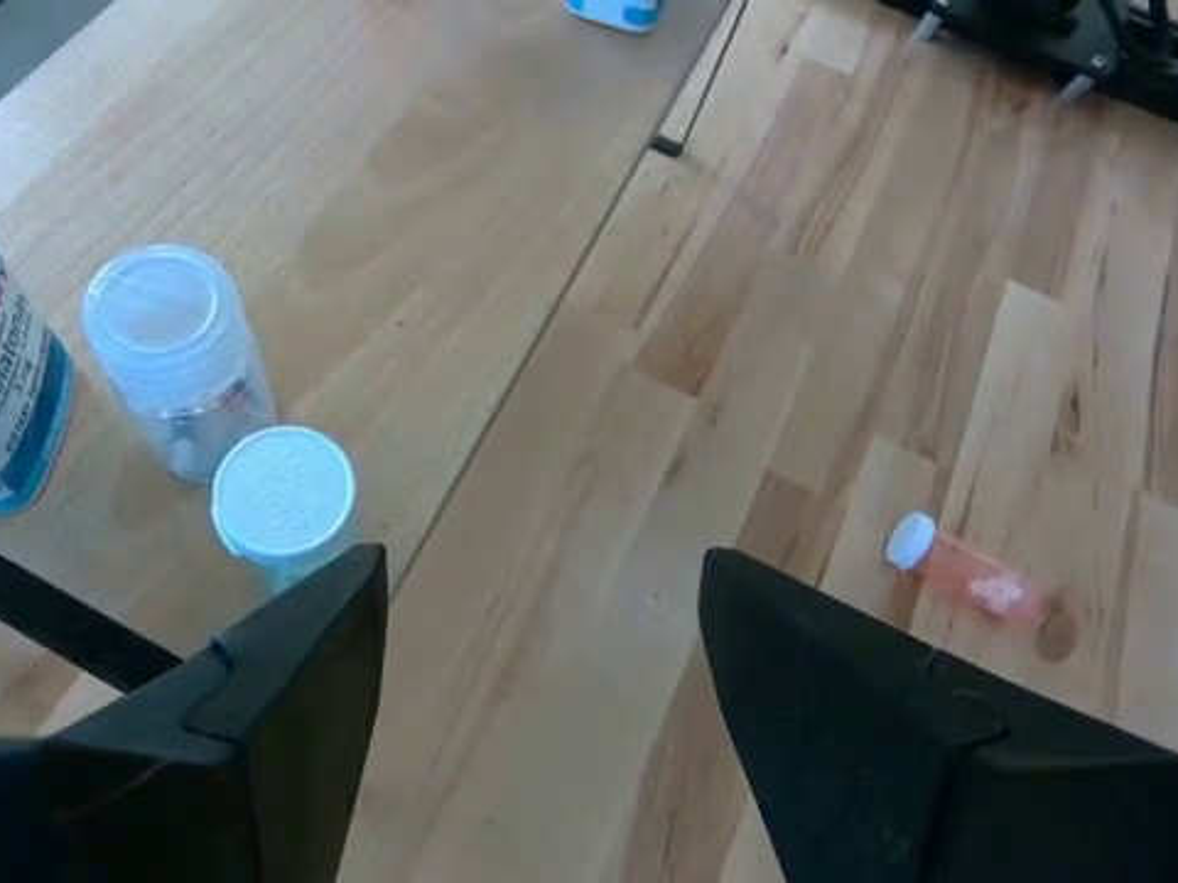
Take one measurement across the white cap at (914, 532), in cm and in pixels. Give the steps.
Actual size ≈ 2.8 cm
Edge pixels: (897, 568), (924, 513)
Apparent size = √((924 - 897)² + (568 - 513)²) = 61 px
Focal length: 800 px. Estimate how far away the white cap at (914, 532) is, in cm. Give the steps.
Depth = focal length × actual size / apparent size = 800 × 2.8 / 61 = 36.7 cm
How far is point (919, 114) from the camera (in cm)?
51.5
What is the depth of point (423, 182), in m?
0.260
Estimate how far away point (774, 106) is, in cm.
50.5
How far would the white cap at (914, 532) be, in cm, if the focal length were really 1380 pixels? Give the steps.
Depth = focal length × actual size / apparent size = 1380 × 2.8 / 61 = 63.3 cm
